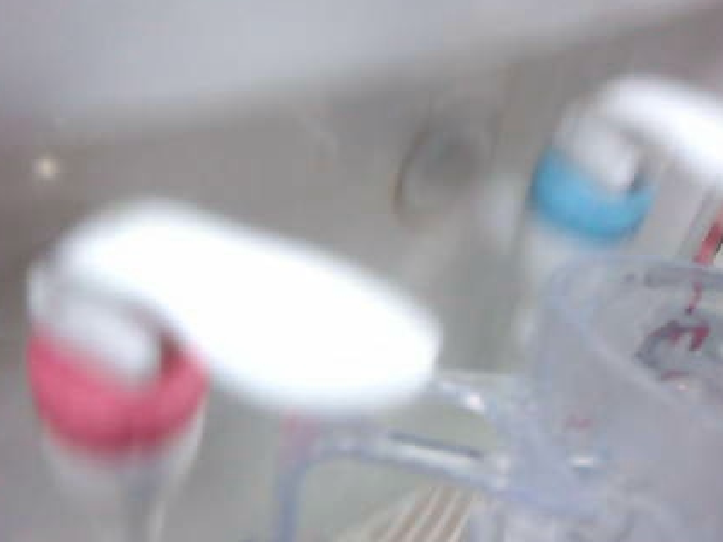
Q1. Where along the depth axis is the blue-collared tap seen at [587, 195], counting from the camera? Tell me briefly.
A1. The blue-collared tap seen at [587, 195] appears at a camera distance of 6.1 in.

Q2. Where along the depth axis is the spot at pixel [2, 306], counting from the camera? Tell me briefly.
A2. The spot at pixel [2, 306] appears at a camera distance of 5.6 in.

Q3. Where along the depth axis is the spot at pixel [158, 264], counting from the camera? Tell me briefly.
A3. The spot at pixel [158, 264] appears at a camera distance of 3.5 in.

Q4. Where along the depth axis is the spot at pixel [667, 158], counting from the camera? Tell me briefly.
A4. The spot at pixel [667, 158] appears at a camera distance of 5.6 in.

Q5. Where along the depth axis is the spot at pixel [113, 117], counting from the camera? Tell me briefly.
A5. The spot at pixel [113, 117] appears at a camera distance of 3.4 in.

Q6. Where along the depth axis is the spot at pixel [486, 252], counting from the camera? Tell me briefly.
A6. The spot at pixel [486, 252] appears at a camera distance of 9.3 in.

